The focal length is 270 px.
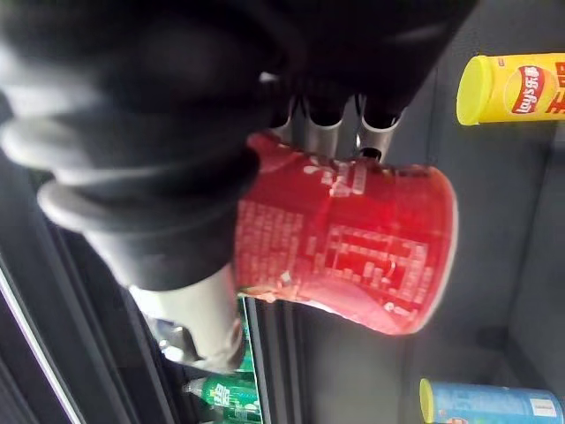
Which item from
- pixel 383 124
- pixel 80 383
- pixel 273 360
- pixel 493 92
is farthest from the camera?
pixel 80 383

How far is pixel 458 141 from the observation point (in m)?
0.408

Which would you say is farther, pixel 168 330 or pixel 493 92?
pixel 493 92

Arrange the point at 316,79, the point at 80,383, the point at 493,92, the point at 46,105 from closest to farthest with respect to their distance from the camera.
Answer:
the point at 46,105 < the point at 316,79 < the point at 493,92 < the point at 80,383

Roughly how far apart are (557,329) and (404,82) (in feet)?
1.908

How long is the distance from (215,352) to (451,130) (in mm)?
463

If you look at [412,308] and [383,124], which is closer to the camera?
[412,308]

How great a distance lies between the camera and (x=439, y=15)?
5.7 cm

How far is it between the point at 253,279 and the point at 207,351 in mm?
26

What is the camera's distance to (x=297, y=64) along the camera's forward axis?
6.2 centimetres

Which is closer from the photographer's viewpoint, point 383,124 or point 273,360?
point 383,124

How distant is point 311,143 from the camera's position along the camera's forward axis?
5.45 inches

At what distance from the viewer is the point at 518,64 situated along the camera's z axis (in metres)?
0.243

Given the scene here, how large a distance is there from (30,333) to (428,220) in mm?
612

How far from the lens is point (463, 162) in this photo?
419 millimetres

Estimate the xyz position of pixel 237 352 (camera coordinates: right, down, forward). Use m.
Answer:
(-0.013, 0.044, 0.089)

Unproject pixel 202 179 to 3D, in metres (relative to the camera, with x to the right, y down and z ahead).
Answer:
(-0.015, -0.009, 0.056)

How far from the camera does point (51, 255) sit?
472 millimetres

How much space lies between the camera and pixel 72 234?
0.506m

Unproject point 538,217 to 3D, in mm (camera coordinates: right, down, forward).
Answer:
(425, -6, 428)

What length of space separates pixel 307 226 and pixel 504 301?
62.1 cm

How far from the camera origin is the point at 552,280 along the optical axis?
41.9cm
